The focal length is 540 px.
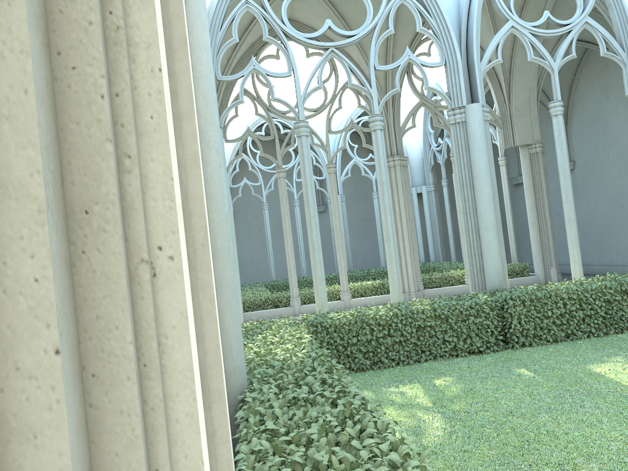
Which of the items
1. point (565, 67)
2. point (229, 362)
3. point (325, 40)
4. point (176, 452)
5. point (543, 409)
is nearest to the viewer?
point (176, 452)

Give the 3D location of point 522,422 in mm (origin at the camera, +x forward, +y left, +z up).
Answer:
(5134, -1965, -1763)

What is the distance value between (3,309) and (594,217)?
20.9m

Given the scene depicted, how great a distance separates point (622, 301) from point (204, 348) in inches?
364

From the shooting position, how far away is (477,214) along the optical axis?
9233 mm

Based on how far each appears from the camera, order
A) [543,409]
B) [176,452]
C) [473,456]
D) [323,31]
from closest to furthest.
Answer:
[176,452] → [473,456] → [543,409] → [323,31]

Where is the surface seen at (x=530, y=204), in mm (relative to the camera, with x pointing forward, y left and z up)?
(14414, -5746, 821)

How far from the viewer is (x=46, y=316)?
35cm

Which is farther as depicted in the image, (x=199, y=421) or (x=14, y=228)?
(x=199, y=421)

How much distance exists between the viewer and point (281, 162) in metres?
13.6

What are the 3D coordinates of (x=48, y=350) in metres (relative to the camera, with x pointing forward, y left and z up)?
(0.35, 0.17, -0.07)

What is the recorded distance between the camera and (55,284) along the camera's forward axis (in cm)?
36

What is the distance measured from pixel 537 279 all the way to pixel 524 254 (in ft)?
32.2

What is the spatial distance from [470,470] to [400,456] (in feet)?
5.93

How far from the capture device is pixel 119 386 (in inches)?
15.6

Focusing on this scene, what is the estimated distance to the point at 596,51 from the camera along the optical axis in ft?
58.2

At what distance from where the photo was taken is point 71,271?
1.29ft

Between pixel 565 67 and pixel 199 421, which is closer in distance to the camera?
pixel 199 421

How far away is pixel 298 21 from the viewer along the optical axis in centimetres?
1376

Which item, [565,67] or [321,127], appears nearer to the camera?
[565,67]

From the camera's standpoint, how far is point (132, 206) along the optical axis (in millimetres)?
418

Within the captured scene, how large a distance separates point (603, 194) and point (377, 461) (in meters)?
18.4

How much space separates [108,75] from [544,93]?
21627 mm
